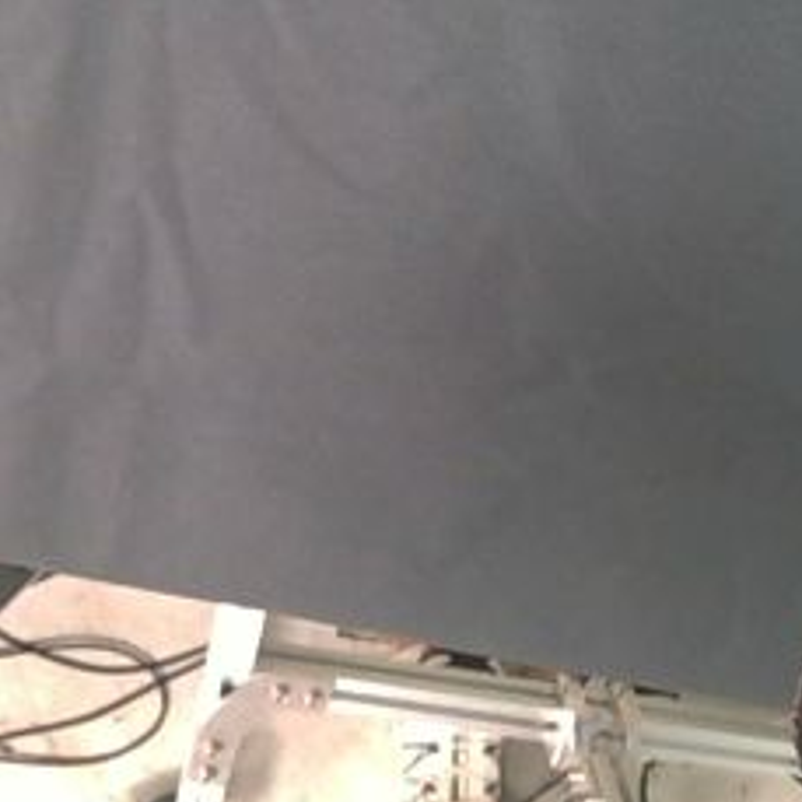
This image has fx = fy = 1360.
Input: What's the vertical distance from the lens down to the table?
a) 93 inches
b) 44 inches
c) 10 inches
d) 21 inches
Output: c
